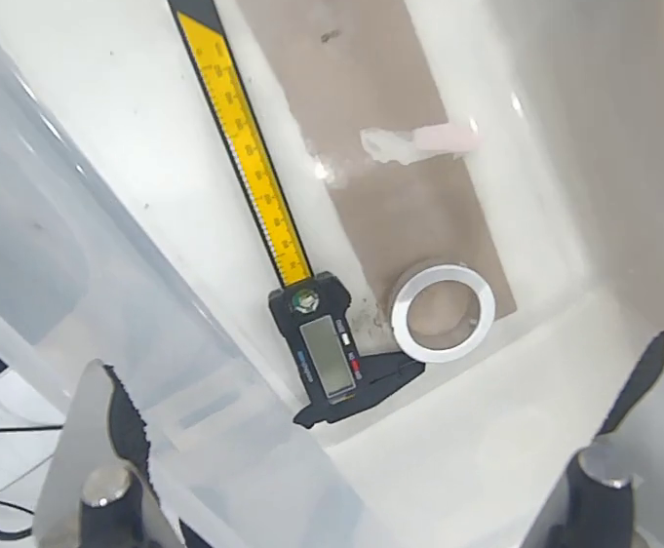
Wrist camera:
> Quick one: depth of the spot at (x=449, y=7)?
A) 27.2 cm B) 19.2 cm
B) 19.2 cm
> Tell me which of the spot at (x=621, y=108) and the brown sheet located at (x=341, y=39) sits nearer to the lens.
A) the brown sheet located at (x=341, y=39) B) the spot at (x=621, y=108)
B) the spot at (x=621, y=108)
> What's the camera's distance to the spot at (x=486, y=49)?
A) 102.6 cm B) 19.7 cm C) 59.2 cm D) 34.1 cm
B) 19.7 cm
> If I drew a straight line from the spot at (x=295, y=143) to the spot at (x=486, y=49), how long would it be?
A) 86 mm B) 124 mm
A) 86 mm
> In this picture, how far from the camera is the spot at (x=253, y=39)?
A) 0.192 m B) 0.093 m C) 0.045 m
A) 0.192 m
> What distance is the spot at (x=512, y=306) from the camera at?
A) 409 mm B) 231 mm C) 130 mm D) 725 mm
B) 231 mm
